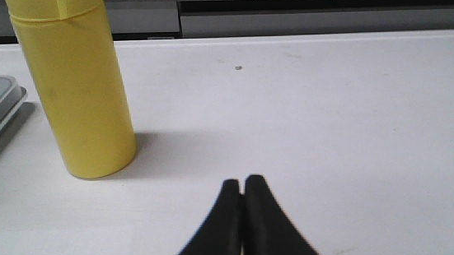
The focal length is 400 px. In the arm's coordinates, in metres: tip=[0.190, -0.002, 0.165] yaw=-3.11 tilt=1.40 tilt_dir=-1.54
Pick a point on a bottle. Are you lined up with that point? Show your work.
Bottle: pixel (72, 74)
Where the gripper would land if it went straight down: below the image
Gap right in the image ~ -0.125 m
Gap up in the image ~ 0.173 m
Image right, in the arm's axes = (cos(yaw), sin(yaw)) = (cos(-3.11), sin(-3.11)) = (-1.000, -0.032)
Image up, in the arm's axes = (-sin(yaw), cos(yaw)) = (0.032, -1.000)
Move = gap right * image right + gap up * image up = -0.125 * (-1.000, -0.032) + 0.173 * (0.032, -1.000) = (0.131, -0.169) m
Goal = tip + move = (0.190, -0.002) + (0.131, -0.169) = (0.321, -0.171) m
Length of the move = sqrt(0.131**2 + (-0.169)**2) = 0.214 m
Lined up (within 0.02 m)? 0.214 >= 0.02, so no
